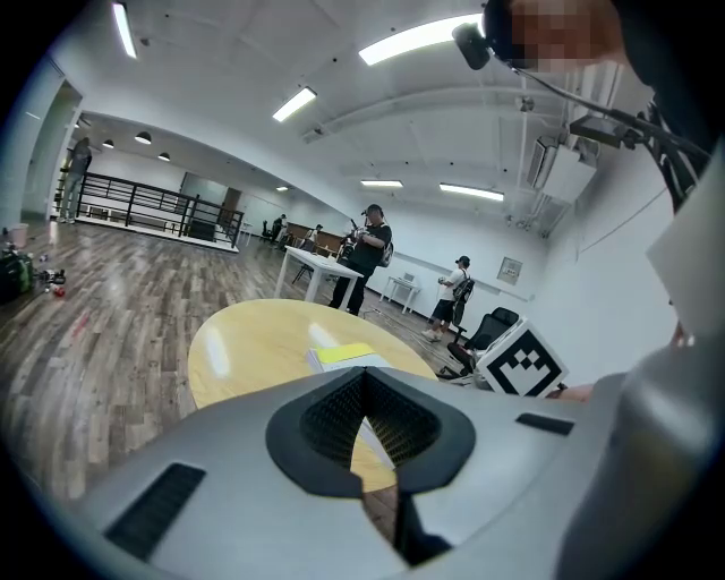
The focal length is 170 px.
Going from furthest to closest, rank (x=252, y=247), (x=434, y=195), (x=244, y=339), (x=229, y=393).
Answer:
(x=252, y=247) → (x=434, y=195) → (x=244, y=339) → (x=229, y=393)

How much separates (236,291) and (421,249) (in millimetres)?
4369

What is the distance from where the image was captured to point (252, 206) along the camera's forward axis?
15.844ft

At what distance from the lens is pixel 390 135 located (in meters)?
2.721

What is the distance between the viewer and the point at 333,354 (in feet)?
1.149

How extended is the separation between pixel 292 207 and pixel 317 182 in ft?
5.820

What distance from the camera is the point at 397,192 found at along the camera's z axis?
4.677m

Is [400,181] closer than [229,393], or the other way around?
[229,393]

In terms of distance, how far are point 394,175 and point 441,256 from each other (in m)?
2.450

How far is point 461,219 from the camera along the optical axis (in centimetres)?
399.5

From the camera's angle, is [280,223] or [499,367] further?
[280,223]

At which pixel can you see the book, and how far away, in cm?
(344, 358), 35.3 cm

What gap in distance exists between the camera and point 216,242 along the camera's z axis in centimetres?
340.6

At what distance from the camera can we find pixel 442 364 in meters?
2.133

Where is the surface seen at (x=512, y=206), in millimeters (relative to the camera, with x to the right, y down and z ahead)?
(2983, -1648, 2629)

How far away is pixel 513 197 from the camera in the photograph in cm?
244.2

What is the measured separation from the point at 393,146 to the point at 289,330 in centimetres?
418.0

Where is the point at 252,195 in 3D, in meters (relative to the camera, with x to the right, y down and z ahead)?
(-3.703, -3.070, 4.666)
